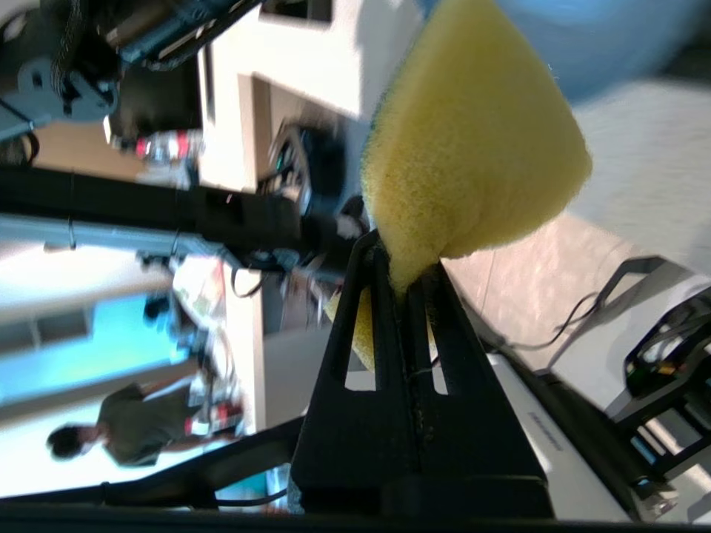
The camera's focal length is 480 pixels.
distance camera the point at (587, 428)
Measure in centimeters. 47.5
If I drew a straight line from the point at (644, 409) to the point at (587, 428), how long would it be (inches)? 19.7
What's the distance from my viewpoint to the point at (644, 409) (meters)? 0.866
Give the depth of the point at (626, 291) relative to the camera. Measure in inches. 39.9
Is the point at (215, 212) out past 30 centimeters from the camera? yep
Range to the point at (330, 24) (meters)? 0.644
